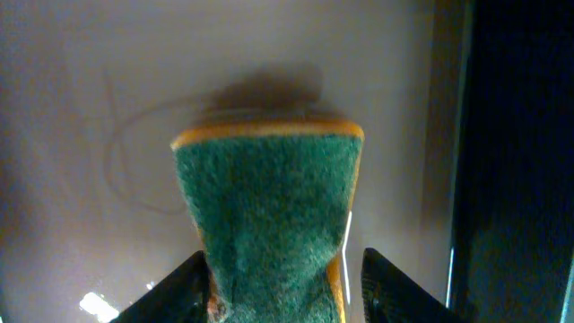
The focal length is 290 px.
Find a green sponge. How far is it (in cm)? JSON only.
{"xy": [268, 206], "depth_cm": 8.0}
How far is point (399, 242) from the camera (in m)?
0.11
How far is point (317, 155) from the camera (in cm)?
7.8
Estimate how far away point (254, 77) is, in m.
0.10
